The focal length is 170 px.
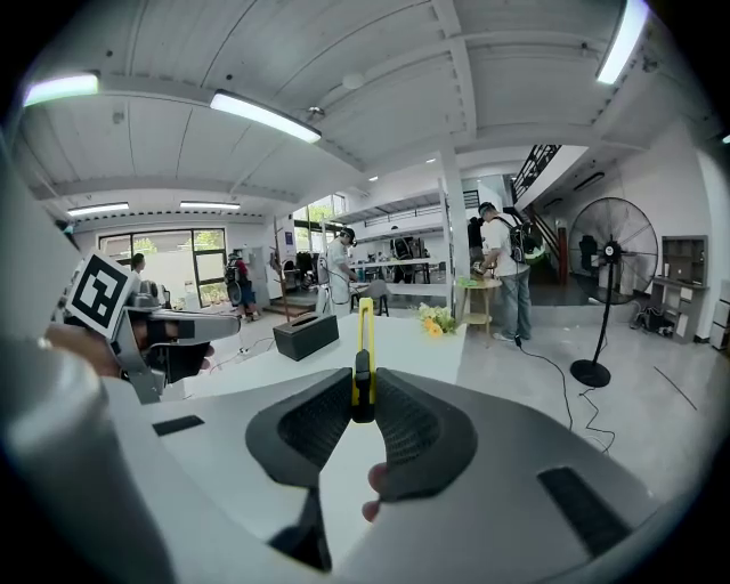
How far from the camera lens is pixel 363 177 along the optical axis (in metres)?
2.896

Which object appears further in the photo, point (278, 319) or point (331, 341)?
point (278, 319)

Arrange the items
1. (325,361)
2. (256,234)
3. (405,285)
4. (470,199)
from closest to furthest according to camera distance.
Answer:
1. (325,361)
2. (405,285)
3. (256,234)
4. (470,199)

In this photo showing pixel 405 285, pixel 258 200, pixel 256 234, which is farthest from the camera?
pixel 256 234

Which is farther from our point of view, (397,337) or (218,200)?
(218,200)

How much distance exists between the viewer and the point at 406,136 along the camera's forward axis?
203.9 centimetres

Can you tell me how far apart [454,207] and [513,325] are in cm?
171.1

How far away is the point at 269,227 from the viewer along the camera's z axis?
5031 mm

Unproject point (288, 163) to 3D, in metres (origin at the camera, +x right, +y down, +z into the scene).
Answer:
(-1.342, -2.128, 2.399)

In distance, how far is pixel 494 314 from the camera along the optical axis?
2.440 m

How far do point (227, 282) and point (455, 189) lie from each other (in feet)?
15.821

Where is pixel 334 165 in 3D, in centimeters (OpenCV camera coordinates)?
(-59.2, -224.5, 273.2)

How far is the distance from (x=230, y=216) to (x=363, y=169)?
4.020 metres

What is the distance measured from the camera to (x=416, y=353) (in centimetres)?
49.5

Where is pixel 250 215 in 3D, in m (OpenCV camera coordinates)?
(-3.534, -2.246, 4.414)

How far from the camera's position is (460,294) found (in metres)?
2.181

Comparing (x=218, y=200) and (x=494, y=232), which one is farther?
(x=218, y=200)

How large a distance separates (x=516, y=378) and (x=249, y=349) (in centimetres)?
325.5

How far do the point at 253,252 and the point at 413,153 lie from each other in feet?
14.910

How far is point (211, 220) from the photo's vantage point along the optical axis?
361.4 cm

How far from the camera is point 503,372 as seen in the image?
126.8 centimetres

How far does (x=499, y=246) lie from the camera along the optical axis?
59.70 inches

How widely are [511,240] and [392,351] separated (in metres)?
1.823
